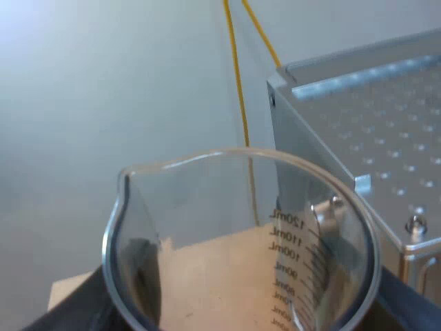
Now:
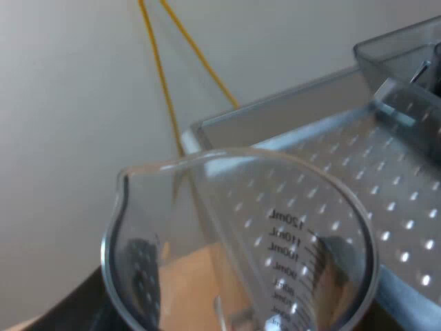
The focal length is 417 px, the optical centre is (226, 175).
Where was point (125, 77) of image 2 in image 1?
[203, 74]
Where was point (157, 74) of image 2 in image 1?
[232, 74]
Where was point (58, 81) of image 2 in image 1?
[144, 73]
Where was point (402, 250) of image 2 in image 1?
out of view
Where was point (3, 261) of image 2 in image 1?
[74, 237]
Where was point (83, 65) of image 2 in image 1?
[167, 60]
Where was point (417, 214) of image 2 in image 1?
out of view
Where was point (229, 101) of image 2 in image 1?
hidden
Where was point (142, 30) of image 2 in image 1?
[223, 31]
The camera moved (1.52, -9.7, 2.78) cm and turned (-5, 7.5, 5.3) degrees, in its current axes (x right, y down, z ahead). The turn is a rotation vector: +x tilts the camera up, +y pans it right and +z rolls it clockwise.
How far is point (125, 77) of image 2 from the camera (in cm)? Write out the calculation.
In image 1: (203, 74)
Lens distortion: small
With the camera's turn undone = (203, 74) rotated by (5, -7.5, -5.3) degrees = (135, 38)
Disparity in y = 38 - 77 = -39 px
Pixels from centre = 38 - 175 = -137 px
Depth = (focal length * move down - pixels from centre * move ahead) / disparity = (417 * (-9.7) - (-137) * 2.78) / (-39) = (-4044.9 - (-380.86)) / (-39) = -3664.04 / (-39) = 93.9 cm
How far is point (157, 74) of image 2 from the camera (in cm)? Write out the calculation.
In image 1: (232, 74)
Lens distortion: small
With the camera's turn undone = (232, 74) rotated by (5, -7.5, -5.3) degrees = (165, 36)
Disparity in y = 36 - 74 = -38 px
Pixels from centre = 36 - 175 = -139 px
Depth = (focal length * move down - pixels from centre * move ahead) / disparity = (417 * (-9.7) - (-139) * 2.78) / (-38) = (-4044.9 - (-386.42)) / (-38) = -3658.48 / (-38) = 96.3 cm
